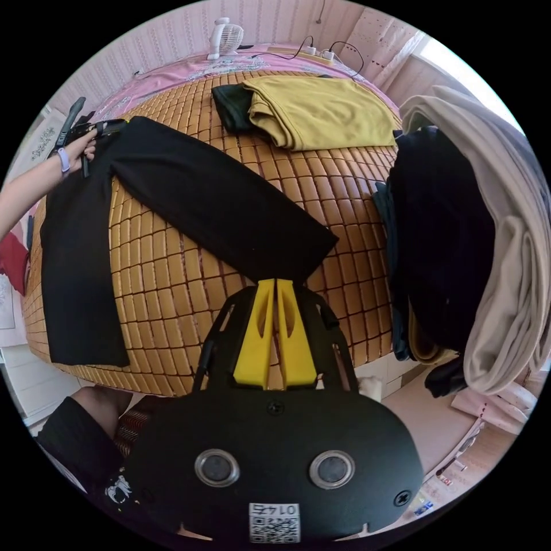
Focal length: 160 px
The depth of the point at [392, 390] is 0.902 m.
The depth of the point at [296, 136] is 0.202 m.
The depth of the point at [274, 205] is 0.220 m.
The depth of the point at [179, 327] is 0.206 m.
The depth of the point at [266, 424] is 0.039 m.
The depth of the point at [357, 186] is 0.237 m.
